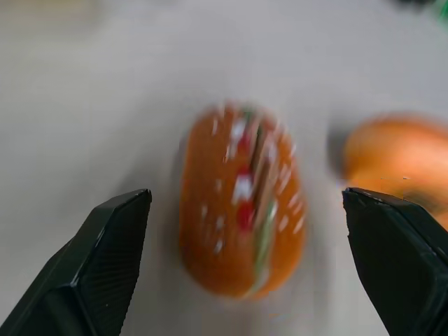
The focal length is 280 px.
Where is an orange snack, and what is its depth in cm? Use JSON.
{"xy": [241, 241], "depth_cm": 9.8}
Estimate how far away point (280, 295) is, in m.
0.105
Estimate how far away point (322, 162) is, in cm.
14.9
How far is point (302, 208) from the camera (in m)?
0.116
